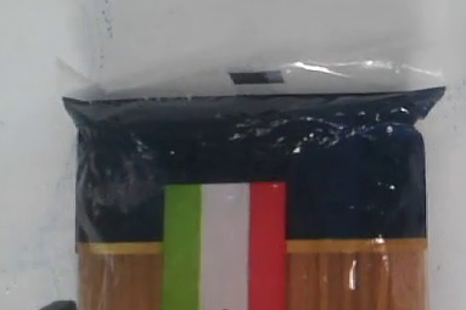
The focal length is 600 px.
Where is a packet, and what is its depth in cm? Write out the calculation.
Position in the image: (251, 285)
Opposite edges: (79, 283), (425, 283)
Size in pixels = 425 − 79 = 346 px
Physical size ≈ 8.6 cm
Depth = focal length × physical size ÷ size in pixels = 600 × 8.6 ÷ 346 = 14.9 cm
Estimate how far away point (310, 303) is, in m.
0.136
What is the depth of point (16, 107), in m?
0.186
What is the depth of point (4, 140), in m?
0.186
